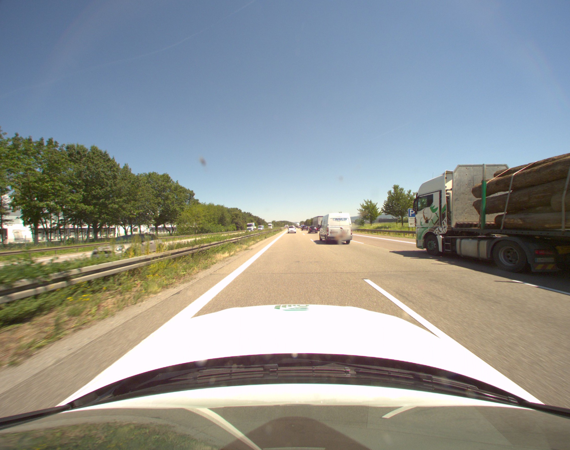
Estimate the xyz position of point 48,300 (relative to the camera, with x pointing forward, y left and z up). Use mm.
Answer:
(3738, 4207, -1333)

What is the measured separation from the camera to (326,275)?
614 centimetres

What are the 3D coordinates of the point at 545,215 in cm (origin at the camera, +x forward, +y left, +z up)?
(573, -690, 21)

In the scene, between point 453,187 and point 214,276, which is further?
point 453,187

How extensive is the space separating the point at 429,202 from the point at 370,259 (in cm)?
452

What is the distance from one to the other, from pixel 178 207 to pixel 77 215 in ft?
73.6

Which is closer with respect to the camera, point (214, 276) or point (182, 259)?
point (214, 276)

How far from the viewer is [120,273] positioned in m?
5.36

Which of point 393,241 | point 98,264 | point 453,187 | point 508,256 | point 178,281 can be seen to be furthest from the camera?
point 393,241

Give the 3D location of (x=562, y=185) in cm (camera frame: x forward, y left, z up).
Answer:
(560, -717, 98)

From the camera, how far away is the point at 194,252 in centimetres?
945

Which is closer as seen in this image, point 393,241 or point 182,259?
point 182,259

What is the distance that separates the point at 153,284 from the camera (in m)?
5.29

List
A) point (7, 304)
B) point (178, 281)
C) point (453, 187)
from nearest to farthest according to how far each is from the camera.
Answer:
point (7, 304) → point (178, 281) → point (453, 187)

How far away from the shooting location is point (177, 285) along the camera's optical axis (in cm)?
565

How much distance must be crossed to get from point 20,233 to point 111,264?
370 feet

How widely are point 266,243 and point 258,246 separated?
2.75m

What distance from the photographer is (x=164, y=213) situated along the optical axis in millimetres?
58927

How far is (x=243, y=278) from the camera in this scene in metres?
6.03

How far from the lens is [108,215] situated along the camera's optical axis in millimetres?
40233

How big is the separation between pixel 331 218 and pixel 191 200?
70939 millimetres

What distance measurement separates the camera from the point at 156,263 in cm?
658

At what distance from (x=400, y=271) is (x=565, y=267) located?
3.72 meters
